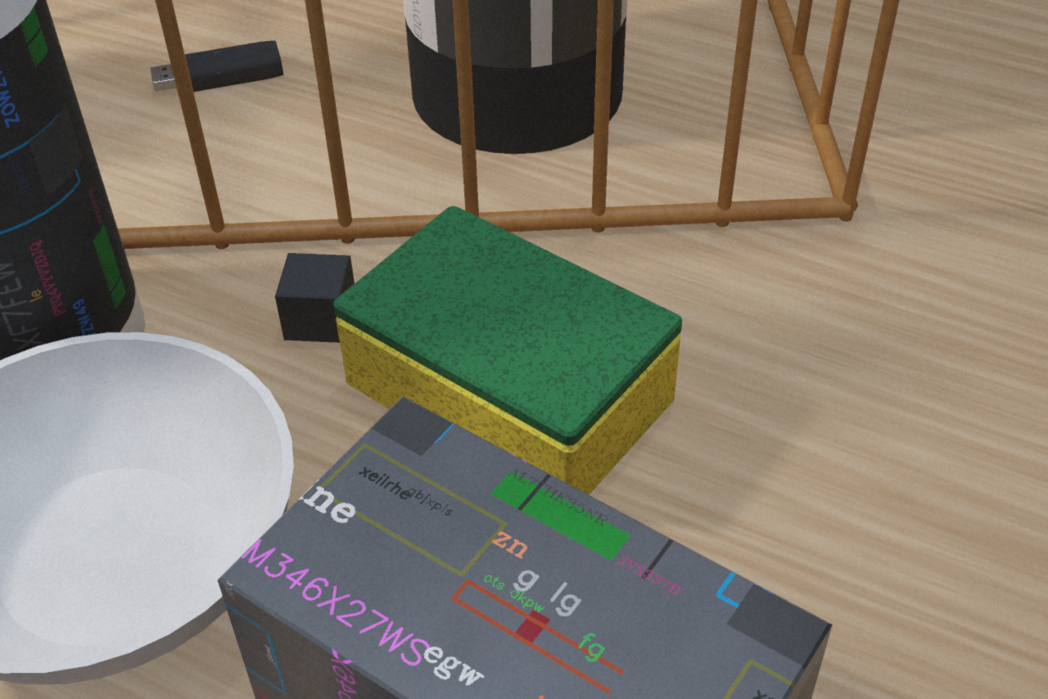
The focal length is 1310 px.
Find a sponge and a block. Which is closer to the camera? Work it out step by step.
Sponge: at (511, 346), depth ~ 39.1 cm
Block: at (312, 295), depth ~ 43.1 cm
Comparison: 39.1 < 43.1
Answer: sponge
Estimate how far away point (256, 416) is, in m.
0.387
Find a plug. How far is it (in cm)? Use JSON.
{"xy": [224, 66], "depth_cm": 54.6}
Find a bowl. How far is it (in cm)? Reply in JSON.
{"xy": [126, 498], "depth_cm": 39.6}
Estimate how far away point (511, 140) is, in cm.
51.3
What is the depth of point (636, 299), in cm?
40.4
